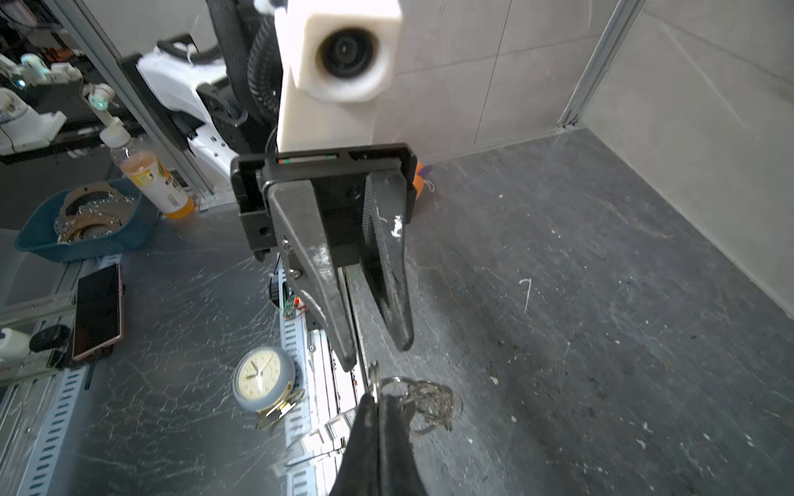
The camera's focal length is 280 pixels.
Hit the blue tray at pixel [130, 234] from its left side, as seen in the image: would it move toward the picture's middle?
Yes.
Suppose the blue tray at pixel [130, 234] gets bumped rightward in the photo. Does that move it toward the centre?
Yes.
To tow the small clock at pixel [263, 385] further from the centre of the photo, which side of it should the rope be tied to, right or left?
Left.
